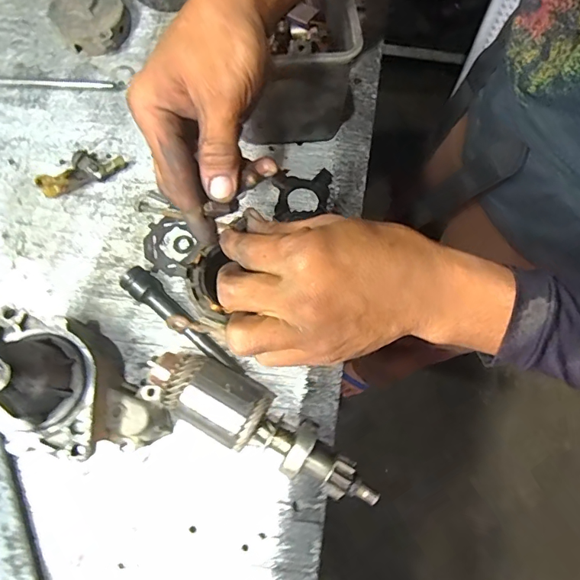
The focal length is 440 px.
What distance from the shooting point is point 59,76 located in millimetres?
441

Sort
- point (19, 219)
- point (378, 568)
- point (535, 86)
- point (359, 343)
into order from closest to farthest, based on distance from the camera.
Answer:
point (359, 343), point (535, 86), point (19, 219), point (378, 568)

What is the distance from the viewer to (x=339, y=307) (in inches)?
8.99

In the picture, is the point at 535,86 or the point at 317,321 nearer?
the point at 317,321

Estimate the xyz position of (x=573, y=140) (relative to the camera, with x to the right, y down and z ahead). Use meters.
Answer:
(0.206, -0.109, 0.320)

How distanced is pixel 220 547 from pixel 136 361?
15.8 centimetres

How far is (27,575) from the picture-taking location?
0.311 meters

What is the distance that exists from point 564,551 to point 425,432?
1.452ft

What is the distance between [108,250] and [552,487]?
4.120 ft

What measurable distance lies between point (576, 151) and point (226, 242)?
266 millimetres

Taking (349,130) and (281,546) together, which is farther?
(349,130)

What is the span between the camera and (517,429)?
1.203 metres

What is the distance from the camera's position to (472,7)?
1296 millimetres

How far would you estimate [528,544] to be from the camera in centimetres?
112.2

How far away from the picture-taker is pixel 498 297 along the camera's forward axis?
243 millimetres

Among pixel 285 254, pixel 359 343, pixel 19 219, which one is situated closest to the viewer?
pixel 285 254

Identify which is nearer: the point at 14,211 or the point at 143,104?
the point at 143,104

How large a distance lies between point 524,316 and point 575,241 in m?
0.208

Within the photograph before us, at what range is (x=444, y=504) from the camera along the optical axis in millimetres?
1149

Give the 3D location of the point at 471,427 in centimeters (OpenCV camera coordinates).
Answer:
(50.6, 38.5, 122.9)

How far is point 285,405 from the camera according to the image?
1.181ft

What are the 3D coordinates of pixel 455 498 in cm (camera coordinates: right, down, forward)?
(43.5, 54.6, 115.2)

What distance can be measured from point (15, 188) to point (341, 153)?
12.08 inches
